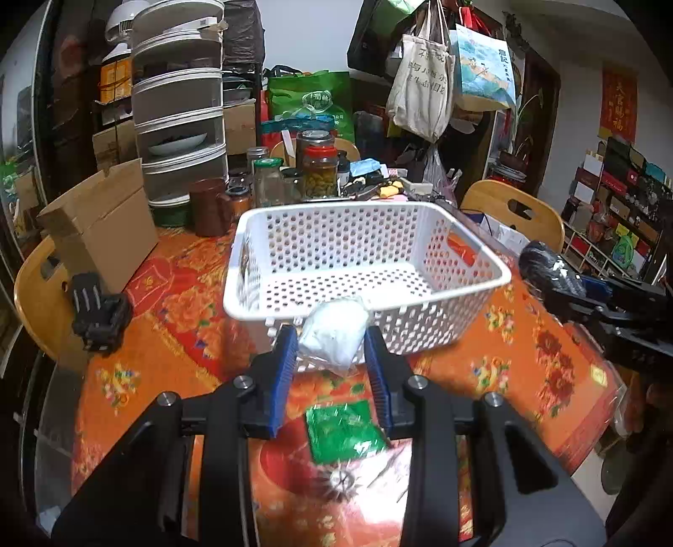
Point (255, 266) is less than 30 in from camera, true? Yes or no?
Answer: yes
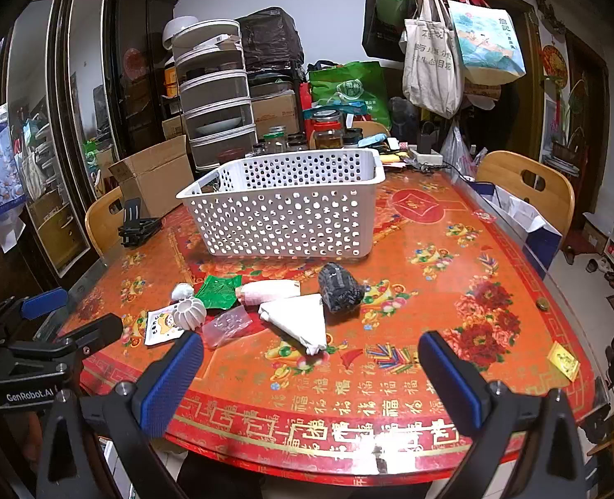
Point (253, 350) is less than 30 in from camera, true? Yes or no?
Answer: yes
